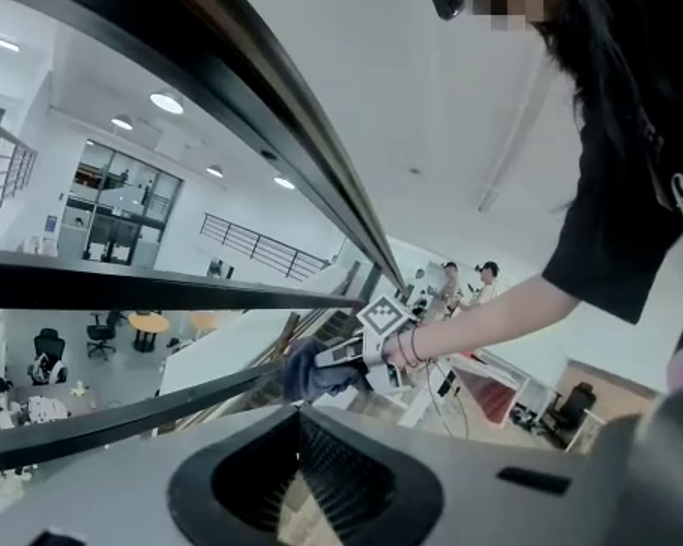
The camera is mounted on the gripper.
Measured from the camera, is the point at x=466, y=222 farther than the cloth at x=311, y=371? Yep.
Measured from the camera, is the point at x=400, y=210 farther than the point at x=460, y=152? Yep.
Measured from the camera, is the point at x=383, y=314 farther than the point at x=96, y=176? Nope.
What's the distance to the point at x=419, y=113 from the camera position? About 3.11 m.
